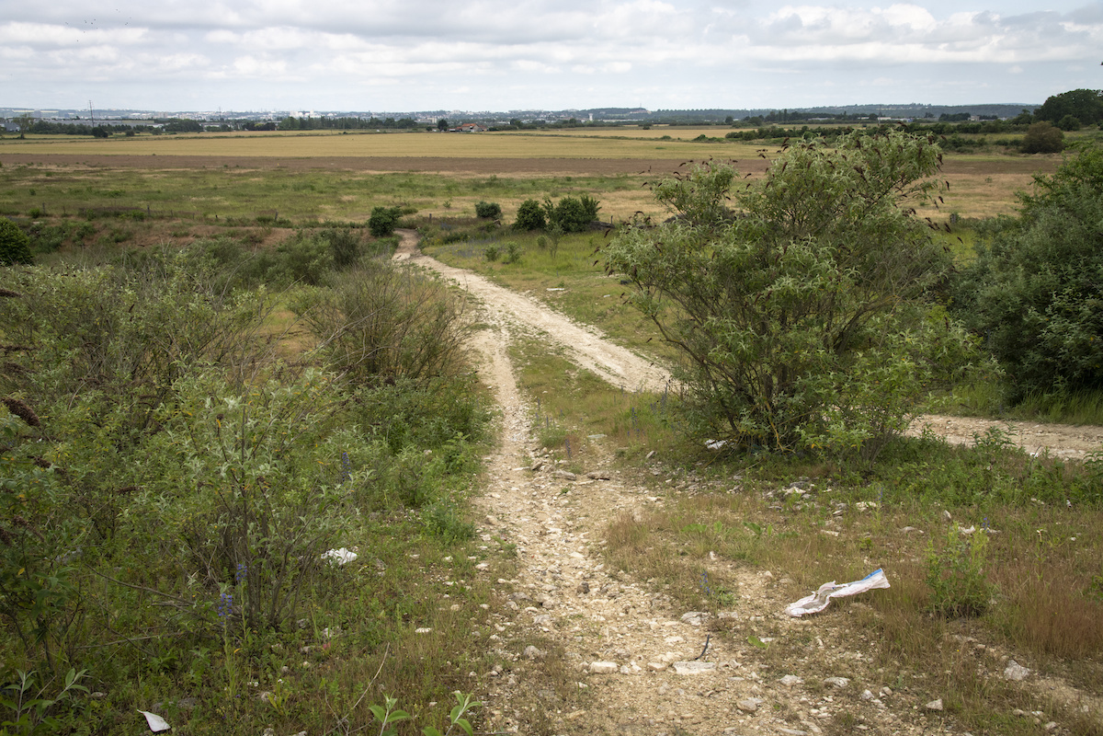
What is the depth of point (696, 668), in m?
4.75
